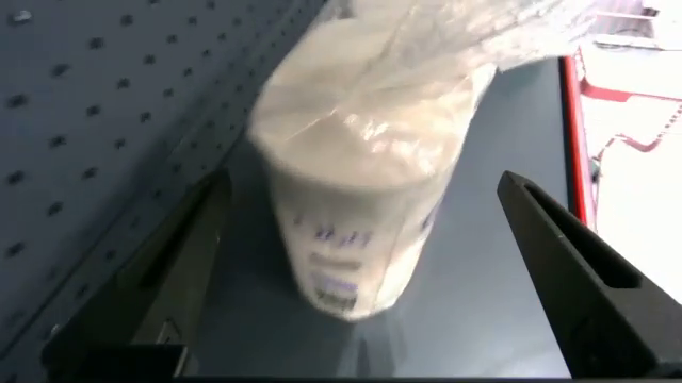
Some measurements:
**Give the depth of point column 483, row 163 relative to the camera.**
around 30cm

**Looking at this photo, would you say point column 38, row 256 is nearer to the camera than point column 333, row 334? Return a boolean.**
true

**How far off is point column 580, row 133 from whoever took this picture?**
around 32cm

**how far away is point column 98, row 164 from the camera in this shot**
around 20cm

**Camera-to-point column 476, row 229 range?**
around 26cm

